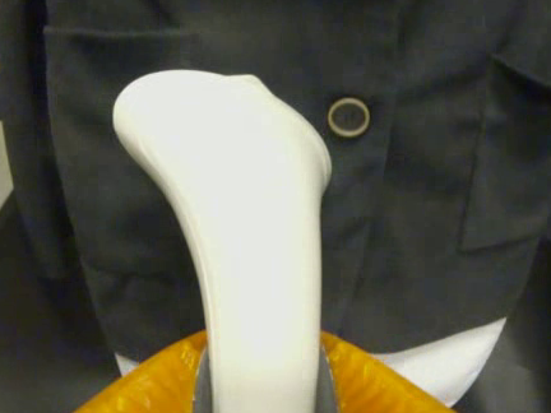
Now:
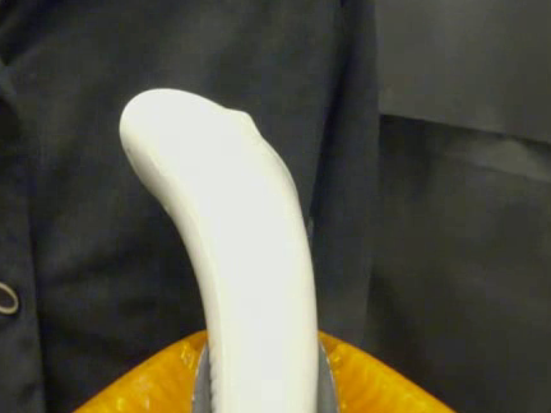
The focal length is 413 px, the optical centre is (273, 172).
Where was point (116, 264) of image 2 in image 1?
[460, 89]
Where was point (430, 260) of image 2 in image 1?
out of view
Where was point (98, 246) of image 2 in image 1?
[449, 70]
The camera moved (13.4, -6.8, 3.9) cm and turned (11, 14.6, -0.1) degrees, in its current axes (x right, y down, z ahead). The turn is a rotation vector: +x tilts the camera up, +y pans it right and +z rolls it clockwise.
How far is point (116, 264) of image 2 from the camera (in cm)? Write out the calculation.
Same point in image 1: (460, 89)
Lens distortion: too large to triangulate
Estimated depth ≈ 20.5 cm
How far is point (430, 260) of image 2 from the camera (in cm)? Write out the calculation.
Same point in image 1: out of view, so can't triangulate
Estimated depth ≈ 48.6 cm
